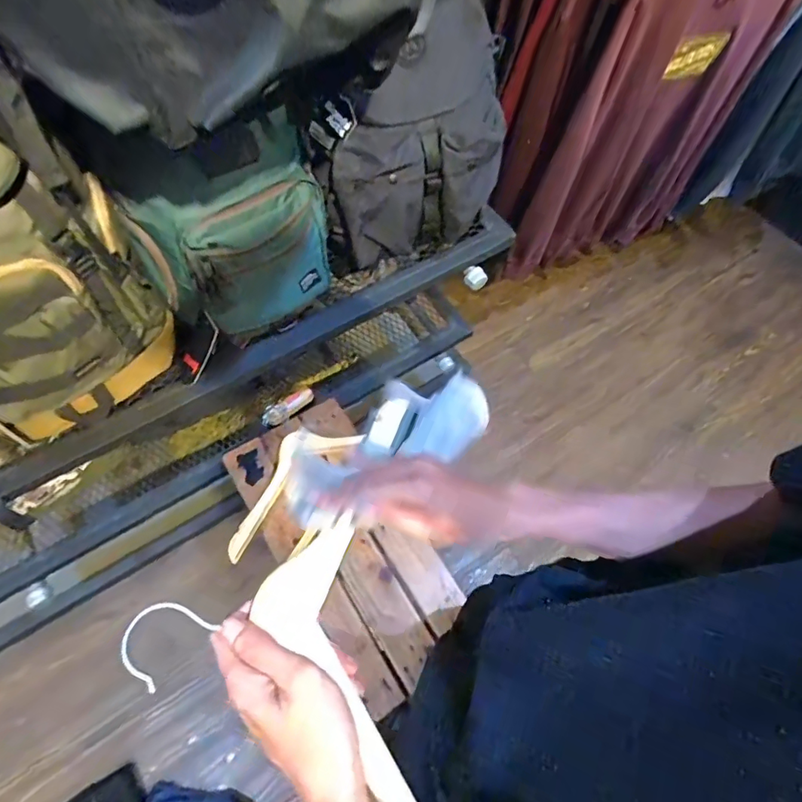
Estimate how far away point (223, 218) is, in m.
0.64
